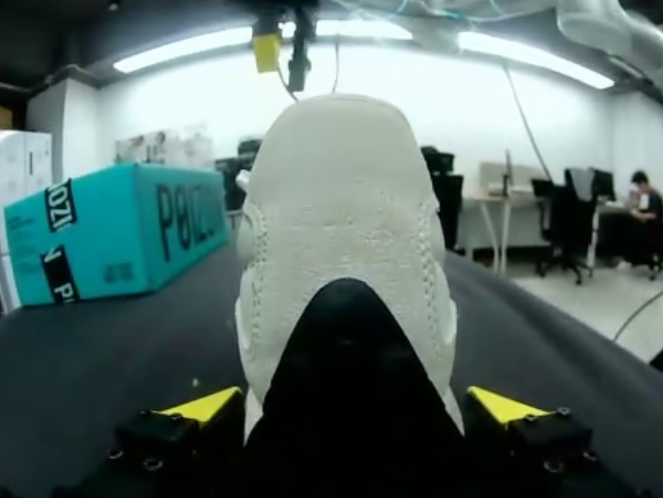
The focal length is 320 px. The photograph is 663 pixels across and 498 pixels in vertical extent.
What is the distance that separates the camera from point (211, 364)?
18.2 cm

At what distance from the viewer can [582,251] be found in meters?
2.42

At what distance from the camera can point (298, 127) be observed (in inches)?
3.56

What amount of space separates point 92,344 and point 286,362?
0.797 feet

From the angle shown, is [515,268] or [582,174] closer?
[582,174]

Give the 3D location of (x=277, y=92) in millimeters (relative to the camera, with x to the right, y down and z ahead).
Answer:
(-573, -1617, 3020)

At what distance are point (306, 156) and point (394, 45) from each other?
12.145 feet

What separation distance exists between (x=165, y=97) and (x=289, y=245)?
3.82 m

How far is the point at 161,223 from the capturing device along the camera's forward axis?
38.1 cm

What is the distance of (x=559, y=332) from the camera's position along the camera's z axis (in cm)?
17.9

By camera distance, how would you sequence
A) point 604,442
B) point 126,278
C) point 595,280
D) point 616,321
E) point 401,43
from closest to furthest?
point 604,442, point 126,278, point 616,321, point 595,280, point 401,43

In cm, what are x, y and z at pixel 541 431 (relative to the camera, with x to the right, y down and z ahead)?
(5.2, 4.4, 5.8)

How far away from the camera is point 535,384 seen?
0.428 feet

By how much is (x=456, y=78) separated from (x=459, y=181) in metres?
1.72

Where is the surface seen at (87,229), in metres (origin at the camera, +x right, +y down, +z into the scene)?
(-0.302, -0.033, 0.316)

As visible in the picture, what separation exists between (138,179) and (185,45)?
3.15 metres

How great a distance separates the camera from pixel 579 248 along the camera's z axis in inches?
94.29

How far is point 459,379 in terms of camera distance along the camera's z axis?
147 millimetres

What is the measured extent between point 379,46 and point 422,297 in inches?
144.95

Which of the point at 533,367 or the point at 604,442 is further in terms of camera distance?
the point at 533,367

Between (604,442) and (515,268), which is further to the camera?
(515,268)

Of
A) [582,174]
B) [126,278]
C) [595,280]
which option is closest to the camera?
[126,278]

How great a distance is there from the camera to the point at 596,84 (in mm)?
2859
